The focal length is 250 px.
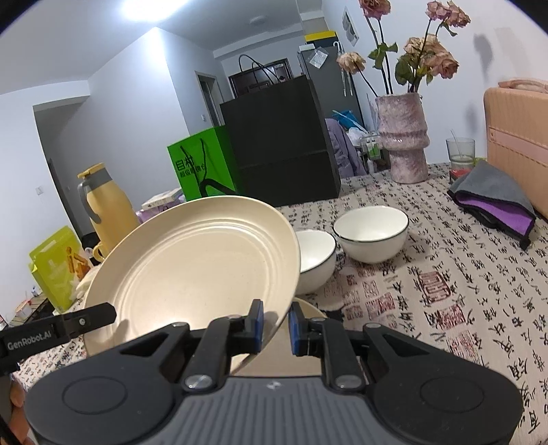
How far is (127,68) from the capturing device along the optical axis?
2271 millimetres

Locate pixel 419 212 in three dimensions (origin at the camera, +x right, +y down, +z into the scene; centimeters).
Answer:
(29.0, -6.9, 44.8)

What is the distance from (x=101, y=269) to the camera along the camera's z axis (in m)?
0.197

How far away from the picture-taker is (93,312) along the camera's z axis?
0.156 metres

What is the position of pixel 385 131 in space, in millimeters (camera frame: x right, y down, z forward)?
(287, -301, 567)

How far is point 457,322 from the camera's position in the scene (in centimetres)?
22.2

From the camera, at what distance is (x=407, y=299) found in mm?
283

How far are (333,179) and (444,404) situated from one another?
0.628 metres

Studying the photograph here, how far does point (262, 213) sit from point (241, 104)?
0.529 metres

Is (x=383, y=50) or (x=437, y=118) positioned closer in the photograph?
(x=383, y=50)

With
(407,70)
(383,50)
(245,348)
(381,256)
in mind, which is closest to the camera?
(245,348)

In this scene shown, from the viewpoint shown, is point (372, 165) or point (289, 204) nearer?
point (289, 204)

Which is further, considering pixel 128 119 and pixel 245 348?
pixel 128 119

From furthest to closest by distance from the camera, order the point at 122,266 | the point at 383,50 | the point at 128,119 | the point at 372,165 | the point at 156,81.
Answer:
the point at 128,119 → the point at 156,81 → the point at 372,165 → the point at 383,50 → the point at 122,266

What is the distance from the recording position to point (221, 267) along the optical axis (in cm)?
19.4

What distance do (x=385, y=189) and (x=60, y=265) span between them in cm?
94.5

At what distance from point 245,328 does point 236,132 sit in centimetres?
64.4

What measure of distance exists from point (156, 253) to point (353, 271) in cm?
26.9

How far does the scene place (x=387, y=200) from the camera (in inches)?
21.45

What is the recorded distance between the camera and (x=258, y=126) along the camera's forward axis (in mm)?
610

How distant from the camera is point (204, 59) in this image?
330.5 centimetres

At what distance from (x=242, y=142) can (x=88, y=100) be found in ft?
12.147

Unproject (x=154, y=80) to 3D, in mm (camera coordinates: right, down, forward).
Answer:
(-1464, -2032, 2357)
